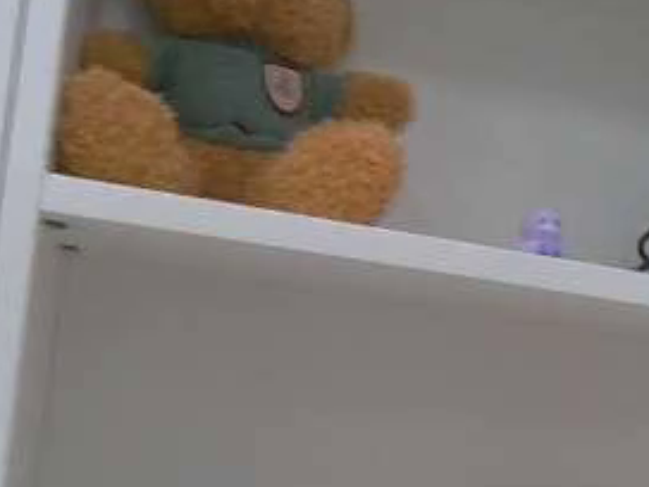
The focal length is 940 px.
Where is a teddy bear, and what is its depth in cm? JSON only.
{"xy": [230, 106], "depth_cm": 60.2}
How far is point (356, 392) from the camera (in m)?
0.73
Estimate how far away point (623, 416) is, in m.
0.79
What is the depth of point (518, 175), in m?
0.77
